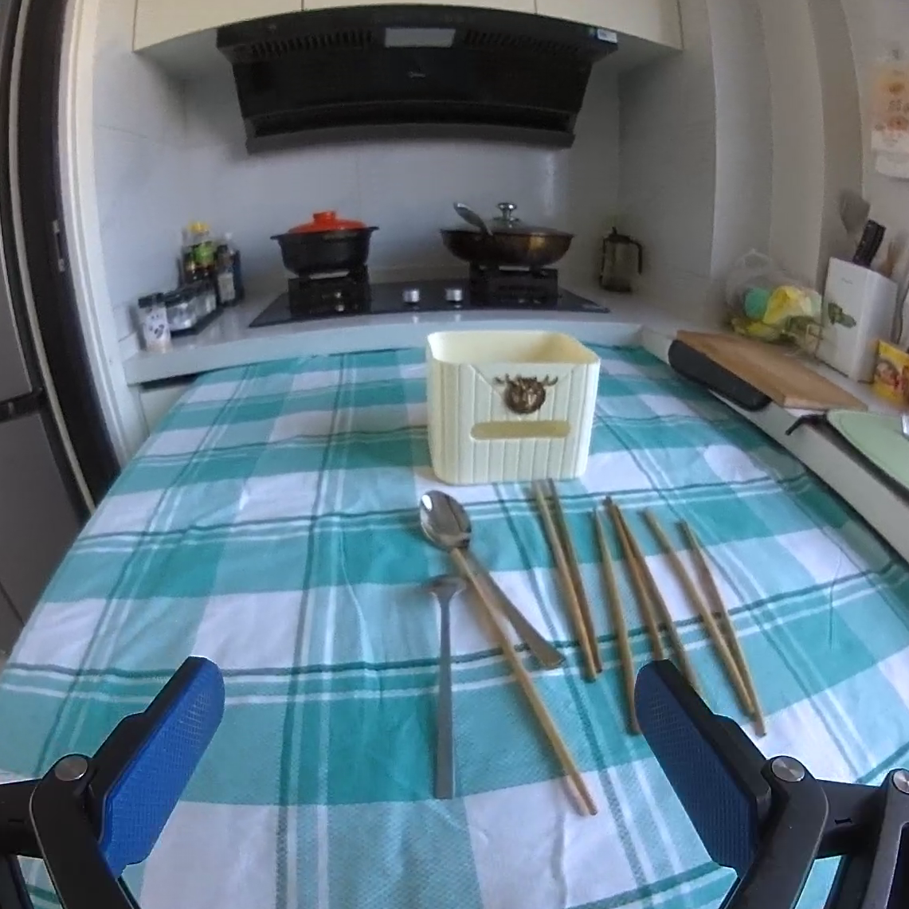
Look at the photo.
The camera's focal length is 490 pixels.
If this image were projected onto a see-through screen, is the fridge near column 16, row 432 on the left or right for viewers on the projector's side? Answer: left
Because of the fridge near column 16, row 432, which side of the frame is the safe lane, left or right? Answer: right
